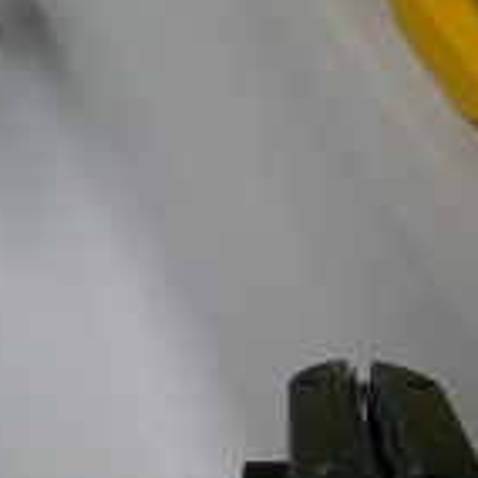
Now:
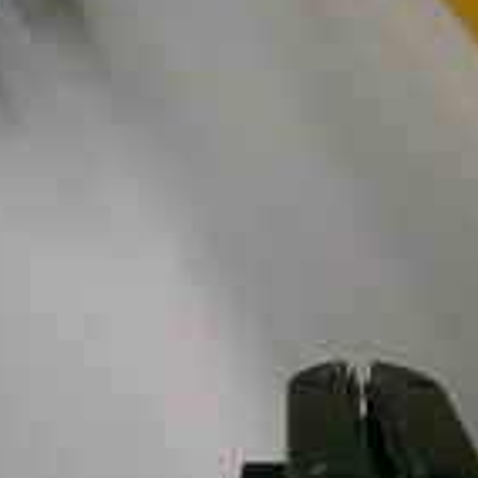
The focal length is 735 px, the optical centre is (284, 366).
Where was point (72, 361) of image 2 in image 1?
[37, 389]
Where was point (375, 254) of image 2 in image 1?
[329, 289]
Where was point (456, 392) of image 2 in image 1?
hidden
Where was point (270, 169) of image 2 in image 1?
[231, 203]
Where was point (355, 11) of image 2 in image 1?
[316, 45]
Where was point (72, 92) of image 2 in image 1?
[39, 119]
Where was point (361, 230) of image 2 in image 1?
[317, 265]
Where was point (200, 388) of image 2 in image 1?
[159, 417]
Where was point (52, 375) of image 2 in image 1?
[17, 402]
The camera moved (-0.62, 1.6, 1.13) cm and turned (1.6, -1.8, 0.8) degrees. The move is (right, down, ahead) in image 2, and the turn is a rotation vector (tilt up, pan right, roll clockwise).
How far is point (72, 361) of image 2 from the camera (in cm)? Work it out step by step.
Same point in image 1: (37, 389)
Lens distortion: small
Without the rotation = (37, 389) rotated by (-1.6, 1.8, -0.8) degrees = (63, 412)
Disparity in y = 412 - 361 = 51 px
Pixels from centre = 412 - 366 = 46 px
Depth = (focal length * move down - pixels from centre * move ahead) / disparity = (735 * 1.6 - 46 * 1.13) / 51 = (1176 - 51.98) / 51 = 1124.02 / 51 = 22.0 cm
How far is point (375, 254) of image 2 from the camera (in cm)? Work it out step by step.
Same point in image 1: (329, 289)
Lens distortion: small
Without the rotation = (329, 289) rotated by (-1.6, 1.8, -0.8) degrees = (351, 309)
Disparity in y = 309 - 254 = 55 px
Pixels from centre = 309 - 366 = -57 px
Depth = (focal length * move down - pixels from centre * move ahead) / disparity = (735 * 1.6 - (-57) * 1.13) / 55 = (1176 - (-64.41)) / 55 = 1240.41 / 55 = 22.6 cm
